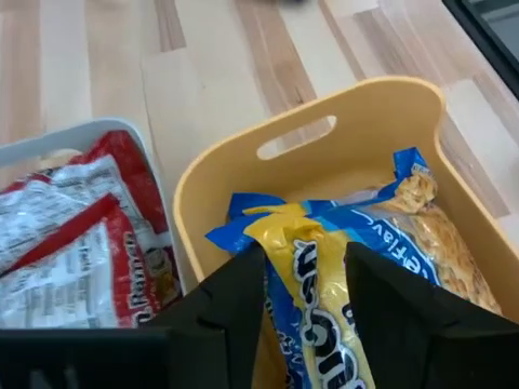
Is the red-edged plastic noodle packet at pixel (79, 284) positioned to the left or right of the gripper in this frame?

left

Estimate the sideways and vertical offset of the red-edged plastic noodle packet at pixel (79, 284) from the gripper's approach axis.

10.1 centimeters to the left, then 3.9 centimeters down

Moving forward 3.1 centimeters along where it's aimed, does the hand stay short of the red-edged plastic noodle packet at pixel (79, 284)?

yes

